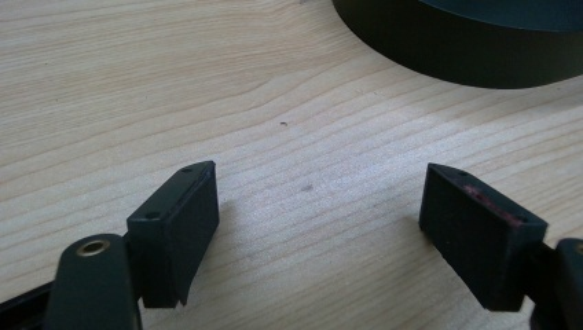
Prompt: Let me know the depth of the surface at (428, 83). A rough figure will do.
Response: Its depth is about 0.14 m.

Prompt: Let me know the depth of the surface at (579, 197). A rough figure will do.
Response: Its depth is about 0.11 m.

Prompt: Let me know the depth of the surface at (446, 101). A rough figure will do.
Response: Its depth is about 0.13 m.

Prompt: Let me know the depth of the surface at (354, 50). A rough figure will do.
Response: Its depth is about 0.15 m.

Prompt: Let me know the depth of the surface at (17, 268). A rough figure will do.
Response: Its depth is about 0.10 m.

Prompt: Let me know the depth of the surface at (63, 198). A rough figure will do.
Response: Its depth is about 0.11 m.

